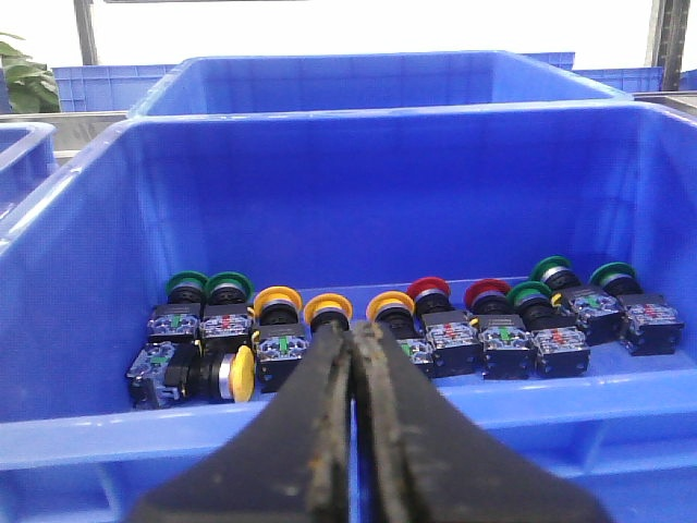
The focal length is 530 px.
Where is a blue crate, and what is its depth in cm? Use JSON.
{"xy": [263, 84], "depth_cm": 71.8}
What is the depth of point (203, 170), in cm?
42.0
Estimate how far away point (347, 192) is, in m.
0.440
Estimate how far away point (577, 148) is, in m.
0.445
